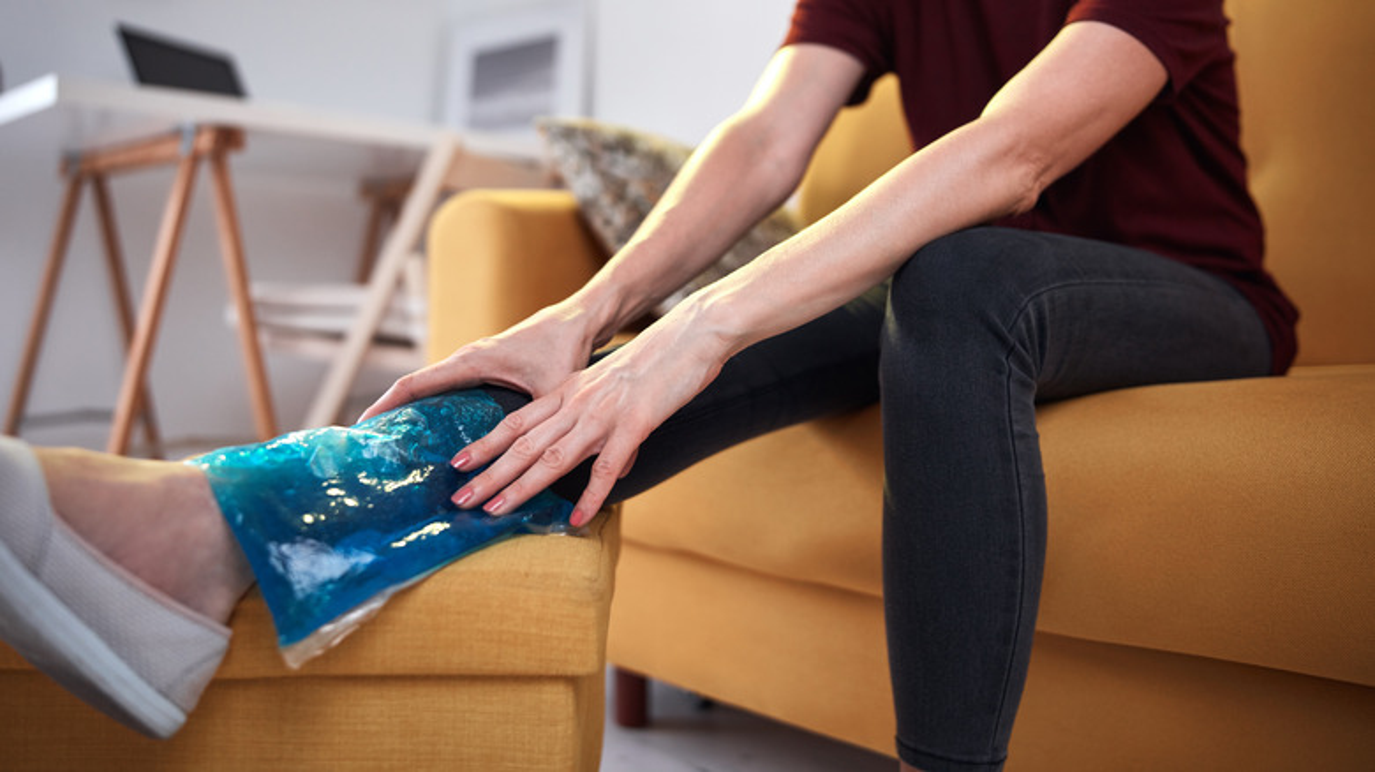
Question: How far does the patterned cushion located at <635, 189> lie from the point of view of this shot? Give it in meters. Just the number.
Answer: 1.507

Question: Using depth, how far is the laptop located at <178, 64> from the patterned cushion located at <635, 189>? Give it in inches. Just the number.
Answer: 59.1

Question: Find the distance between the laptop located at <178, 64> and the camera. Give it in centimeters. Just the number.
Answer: 265.2

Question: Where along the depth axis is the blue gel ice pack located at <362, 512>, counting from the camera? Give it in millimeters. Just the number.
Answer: 787

